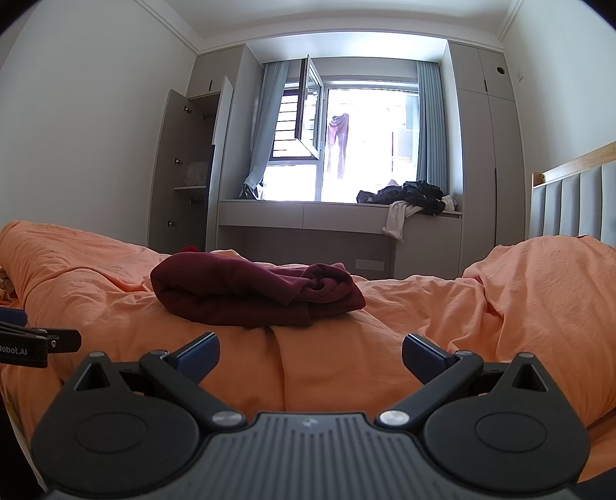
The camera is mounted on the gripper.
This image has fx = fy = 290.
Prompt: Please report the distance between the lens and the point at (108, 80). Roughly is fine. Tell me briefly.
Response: Close to 1.3 m.

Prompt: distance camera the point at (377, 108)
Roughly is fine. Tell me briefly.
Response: It's roughly 2.6 m from the lens.

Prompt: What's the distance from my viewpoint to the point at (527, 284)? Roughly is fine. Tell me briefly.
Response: Somewhere near 0.4 m.

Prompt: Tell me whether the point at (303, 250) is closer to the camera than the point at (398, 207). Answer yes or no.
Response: no

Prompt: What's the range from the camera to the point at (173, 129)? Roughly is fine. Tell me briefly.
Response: The point at (173, 129) sits about 2.1 m away.

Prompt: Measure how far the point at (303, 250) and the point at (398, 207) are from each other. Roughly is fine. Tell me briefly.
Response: roughly 1.0 m

